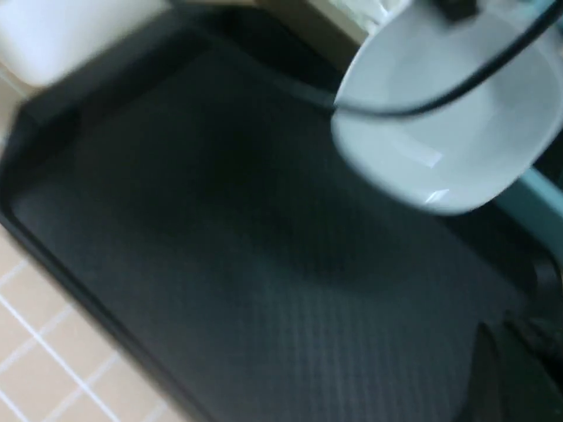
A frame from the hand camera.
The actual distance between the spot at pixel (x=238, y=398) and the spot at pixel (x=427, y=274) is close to 19 centimeters.
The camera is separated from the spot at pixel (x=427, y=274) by 44 centimeters.
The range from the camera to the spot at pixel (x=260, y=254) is 43 centimeters.
